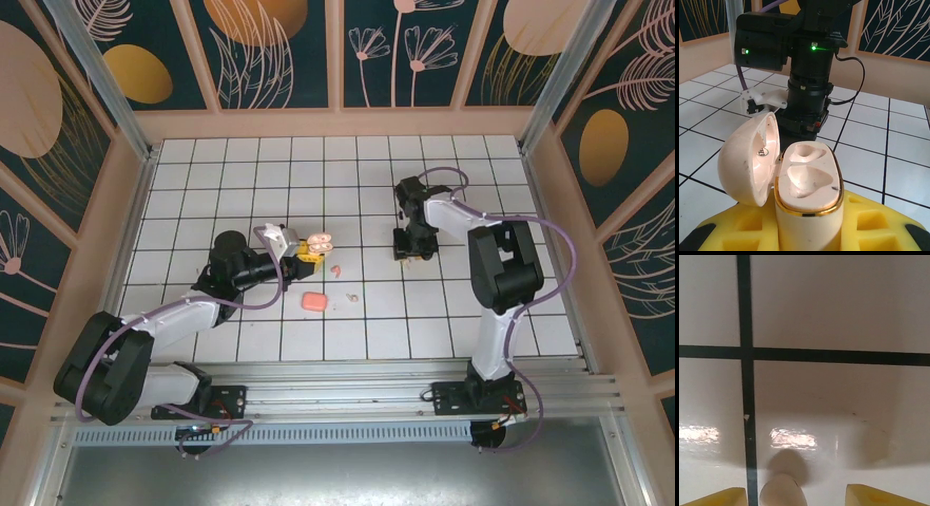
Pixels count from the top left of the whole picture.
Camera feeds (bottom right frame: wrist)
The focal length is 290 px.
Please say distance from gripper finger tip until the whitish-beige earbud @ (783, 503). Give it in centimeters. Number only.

0.5

